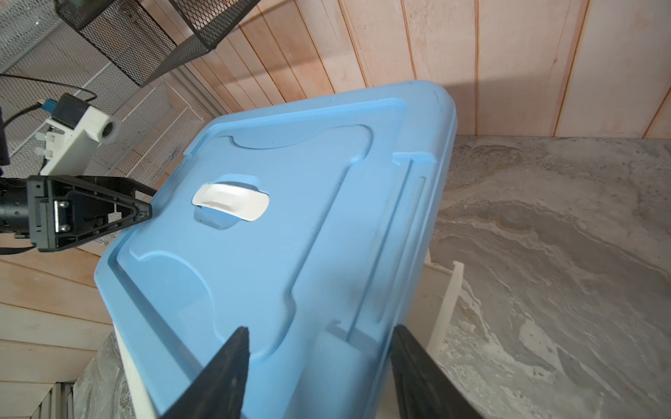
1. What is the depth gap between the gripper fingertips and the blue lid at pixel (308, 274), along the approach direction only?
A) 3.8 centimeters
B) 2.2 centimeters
A)
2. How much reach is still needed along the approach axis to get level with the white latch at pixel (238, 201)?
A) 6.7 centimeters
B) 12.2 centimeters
B)
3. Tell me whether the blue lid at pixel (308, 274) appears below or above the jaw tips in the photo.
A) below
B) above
B)
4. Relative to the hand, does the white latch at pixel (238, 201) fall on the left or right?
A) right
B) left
B)
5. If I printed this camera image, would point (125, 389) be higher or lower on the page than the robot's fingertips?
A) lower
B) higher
A)
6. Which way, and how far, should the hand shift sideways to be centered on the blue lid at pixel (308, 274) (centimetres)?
0.4 centimeters to the left.
